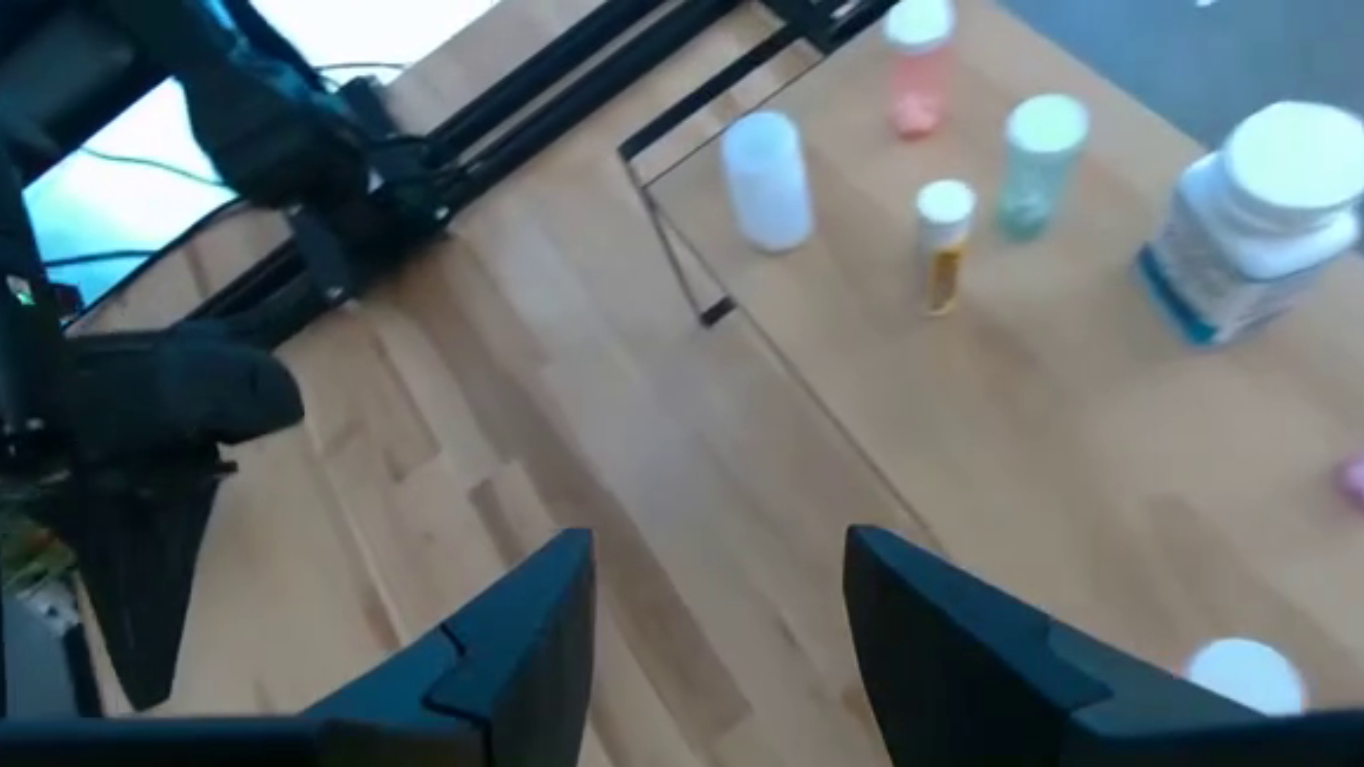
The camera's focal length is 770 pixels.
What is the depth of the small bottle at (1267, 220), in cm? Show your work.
Real span: about 5.2 cm
Opposite edges: (1206, 157), (1318, 272)
Span in pixels = sqrt((1318 - 1206)^2 + (272 - 157)^2) = 161 px
Distance from the camera = focal length * real span / span in pixels = 770 * 5.2 / 161 = 24.9 cm
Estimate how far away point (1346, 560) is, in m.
0.26
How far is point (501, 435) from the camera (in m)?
0.55
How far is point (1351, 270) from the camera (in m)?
0.30
